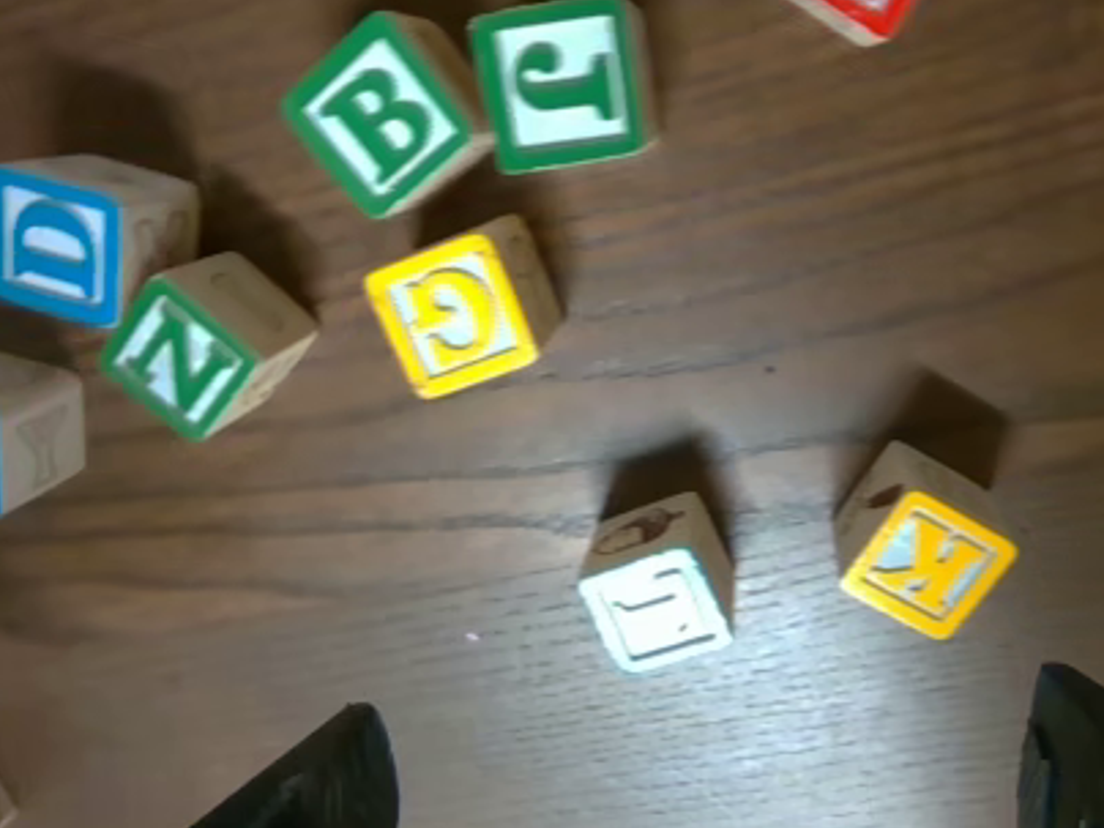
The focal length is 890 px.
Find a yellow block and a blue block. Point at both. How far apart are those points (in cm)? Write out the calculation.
Yellow block: pixel (930, 564), depth ~ 20.4 cm
Blue block: pixel (56, 247), depth ~ 19.3 cm
Offset across the image ~ 20.7 cm
Depth offset = 20.4 - 19.3 = 1.1 cm
Total distance = sqrt(offset across the image**2 + depth offset**2) = sqrt(20.7**2 + 1.1**2) = 20.7 cm
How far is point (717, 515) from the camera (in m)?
0.24
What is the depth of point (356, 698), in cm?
26.9
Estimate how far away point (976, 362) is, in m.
0.22
